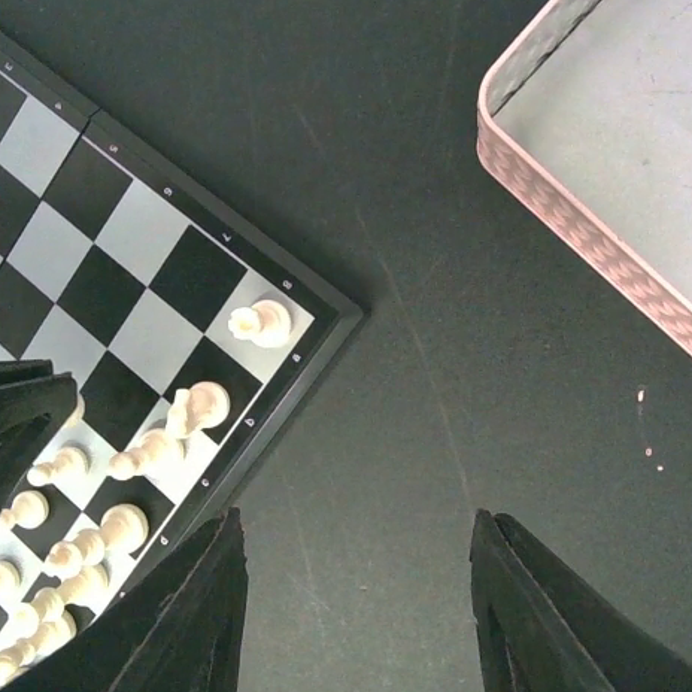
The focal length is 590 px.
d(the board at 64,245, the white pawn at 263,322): 0.102 m
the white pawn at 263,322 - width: 0.017 m
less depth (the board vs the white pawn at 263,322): The white pawn
